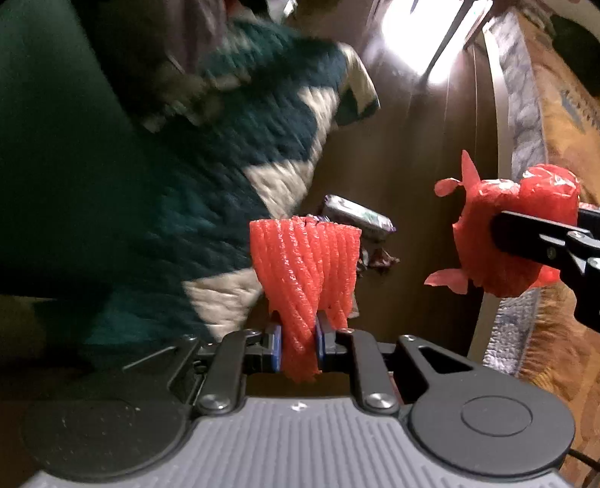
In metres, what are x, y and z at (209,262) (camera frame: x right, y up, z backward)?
(-0.086, -0.017, -0.260)

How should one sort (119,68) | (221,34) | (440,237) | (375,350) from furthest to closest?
1. (440,237)
2. (221,34)
3. (119,68)
4. (375,350)

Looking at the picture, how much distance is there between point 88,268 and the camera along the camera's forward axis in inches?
8.30

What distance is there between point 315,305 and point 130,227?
221 millimetres

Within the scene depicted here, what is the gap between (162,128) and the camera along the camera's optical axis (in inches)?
11.21

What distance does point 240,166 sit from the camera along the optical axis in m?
0.28

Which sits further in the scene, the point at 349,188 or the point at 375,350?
the point at 349,188

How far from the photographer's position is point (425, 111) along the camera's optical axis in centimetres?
80.4

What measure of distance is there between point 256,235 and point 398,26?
1.32m

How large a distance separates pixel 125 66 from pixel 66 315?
0.942 feet

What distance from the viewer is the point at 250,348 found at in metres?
0.10

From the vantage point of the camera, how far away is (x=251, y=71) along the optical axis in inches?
12.46

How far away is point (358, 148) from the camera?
0.75 meters

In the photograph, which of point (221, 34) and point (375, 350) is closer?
point (375, 350)

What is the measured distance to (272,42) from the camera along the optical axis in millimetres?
335

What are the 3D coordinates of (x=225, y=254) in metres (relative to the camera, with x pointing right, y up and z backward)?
(-0.070, -0.010, -0.264)

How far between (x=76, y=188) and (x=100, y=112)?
2.41 inches
